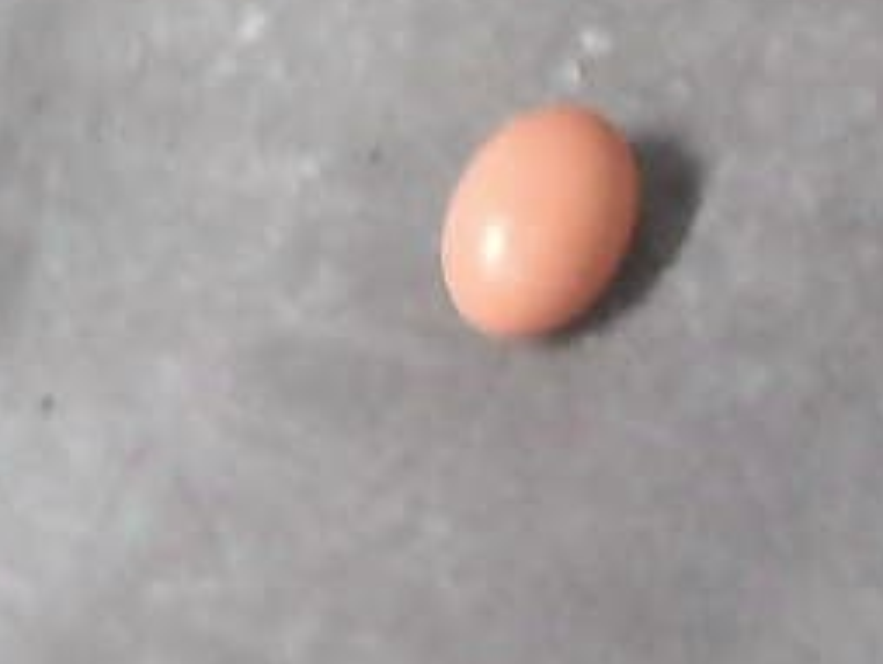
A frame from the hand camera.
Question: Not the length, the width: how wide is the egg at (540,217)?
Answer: About 4.5 centimetres.

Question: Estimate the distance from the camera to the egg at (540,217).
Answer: About 36.1 centimetres.

